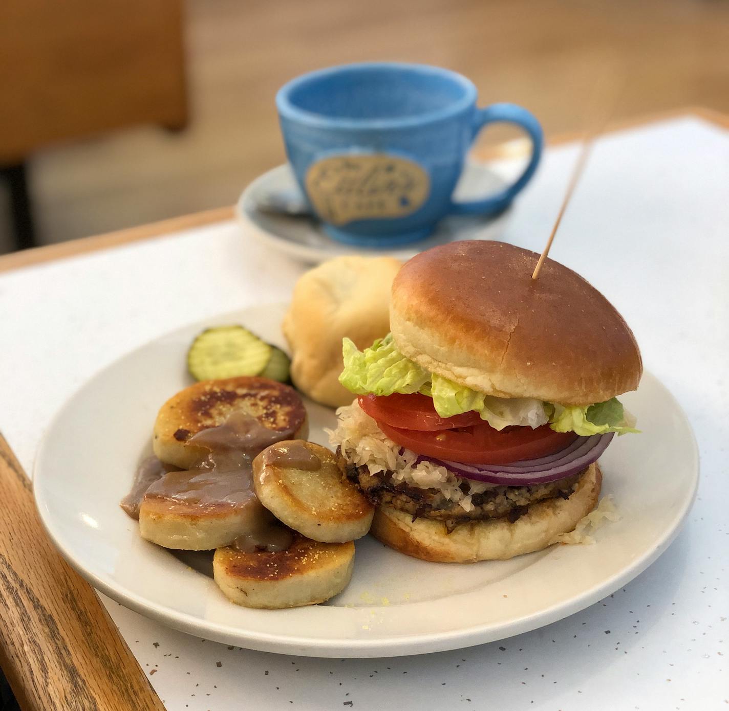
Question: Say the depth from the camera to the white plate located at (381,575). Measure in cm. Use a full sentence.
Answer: Seen from the camera, the white plate located at (381,575) lies at a depth of 55.1 centimetres.

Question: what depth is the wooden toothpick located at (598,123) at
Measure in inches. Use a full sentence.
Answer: The distance from the camera to the wooden toothpick located at (598,123) is 20.3 inches.

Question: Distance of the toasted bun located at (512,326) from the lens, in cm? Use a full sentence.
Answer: From where the picture was taken, the toasted bun located at (512,326) is about 53.3 centimetres away.

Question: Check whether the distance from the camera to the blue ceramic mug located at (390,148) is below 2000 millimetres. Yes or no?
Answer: yes

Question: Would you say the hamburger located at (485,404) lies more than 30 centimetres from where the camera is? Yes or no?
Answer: yes

